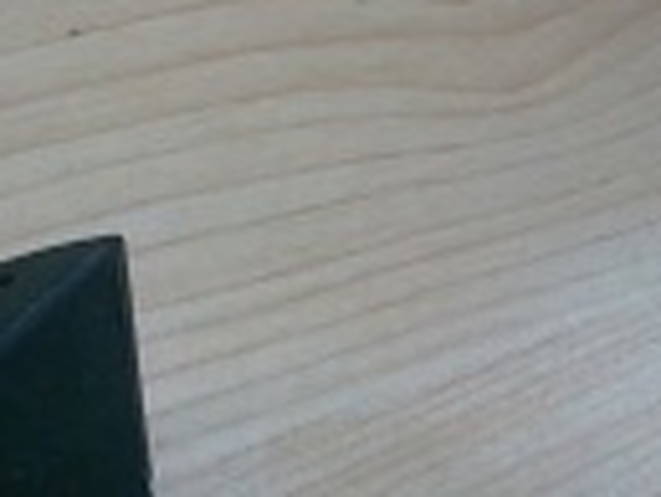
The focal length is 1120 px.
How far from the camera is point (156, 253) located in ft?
0.530

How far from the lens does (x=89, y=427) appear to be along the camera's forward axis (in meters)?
0.089

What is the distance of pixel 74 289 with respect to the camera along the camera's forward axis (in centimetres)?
8.7

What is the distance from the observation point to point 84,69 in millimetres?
187

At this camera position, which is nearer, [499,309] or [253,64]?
[499,309]

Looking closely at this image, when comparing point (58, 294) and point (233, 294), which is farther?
point (233, 294)

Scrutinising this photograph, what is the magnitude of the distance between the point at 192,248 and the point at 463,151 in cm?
4.5

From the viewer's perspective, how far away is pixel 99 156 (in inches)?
6.84

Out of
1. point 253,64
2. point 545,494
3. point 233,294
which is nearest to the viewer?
point 545,494

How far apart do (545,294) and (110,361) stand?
0.080 m

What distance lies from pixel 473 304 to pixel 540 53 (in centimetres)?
5.8

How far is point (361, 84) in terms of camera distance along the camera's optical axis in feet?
0.611

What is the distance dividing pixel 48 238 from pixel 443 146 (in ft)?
0.194

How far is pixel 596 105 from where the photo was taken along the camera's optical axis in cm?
18.4

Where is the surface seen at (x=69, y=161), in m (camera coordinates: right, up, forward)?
(-0.037, 0.013, 0.173)

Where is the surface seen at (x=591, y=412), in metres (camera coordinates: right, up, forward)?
(0.034, -0.022, 0.144)

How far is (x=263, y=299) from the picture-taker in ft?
0.511

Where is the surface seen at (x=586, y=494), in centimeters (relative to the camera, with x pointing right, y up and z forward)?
(3.2, -3.1, 13.6)

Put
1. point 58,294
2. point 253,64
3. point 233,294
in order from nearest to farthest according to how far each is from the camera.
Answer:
1. point 58,294
2. point 233,294
3. point 253,64

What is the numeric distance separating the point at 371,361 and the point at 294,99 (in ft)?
0.173

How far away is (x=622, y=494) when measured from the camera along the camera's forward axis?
135 millimetres

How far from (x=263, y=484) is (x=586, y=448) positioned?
40 mm
